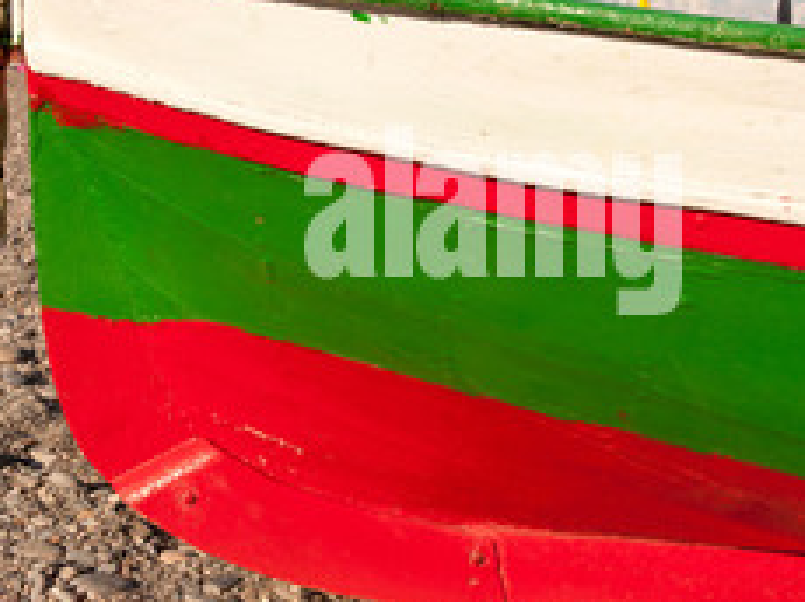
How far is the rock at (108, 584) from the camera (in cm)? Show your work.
Edge pixels: (74, 580), (134, 588)
True size ≈ 17.1 cm
Size in pixels = √((134 − 74)² + (588 − 580)²) = 61 px
Focal length ≈ 1020 px
Distance = focal length × true size ÷ size in pixels = 1020 × 17.1 ÷ 61 = 285.9 cm
